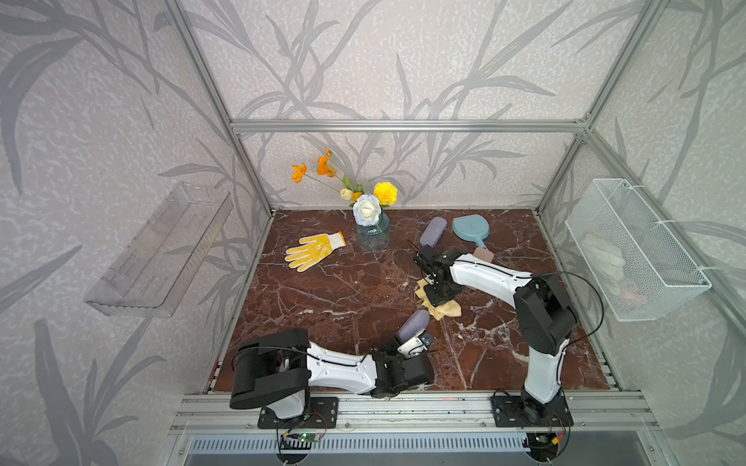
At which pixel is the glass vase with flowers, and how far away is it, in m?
(371, 219), 0.780 m
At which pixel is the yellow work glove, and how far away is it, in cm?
(312, 249), 109.5 cm
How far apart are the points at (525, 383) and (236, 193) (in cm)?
107.6
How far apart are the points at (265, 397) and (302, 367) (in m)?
0.064
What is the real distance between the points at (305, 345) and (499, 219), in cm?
97.7
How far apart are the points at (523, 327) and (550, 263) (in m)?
0.637
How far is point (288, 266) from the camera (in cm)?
105.0
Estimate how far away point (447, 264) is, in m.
0.664
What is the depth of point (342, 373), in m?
0.506
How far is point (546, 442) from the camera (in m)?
0.750
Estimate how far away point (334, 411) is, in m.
0.747
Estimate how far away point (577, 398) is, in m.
0.785
